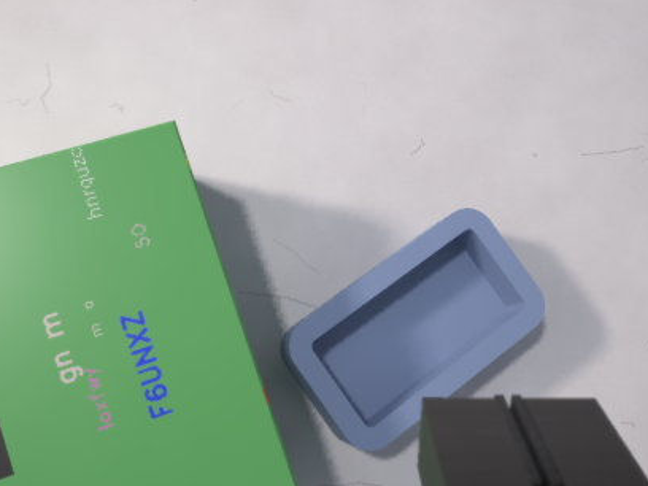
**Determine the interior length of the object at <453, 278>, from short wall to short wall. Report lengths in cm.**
7.3

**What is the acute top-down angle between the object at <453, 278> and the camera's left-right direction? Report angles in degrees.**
36

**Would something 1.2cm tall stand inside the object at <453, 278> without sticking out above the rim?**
yes

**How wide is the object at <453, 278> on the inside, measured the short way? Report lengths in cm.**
3.5

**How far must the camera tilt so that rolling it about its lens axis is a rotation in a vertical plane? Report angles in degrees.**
76

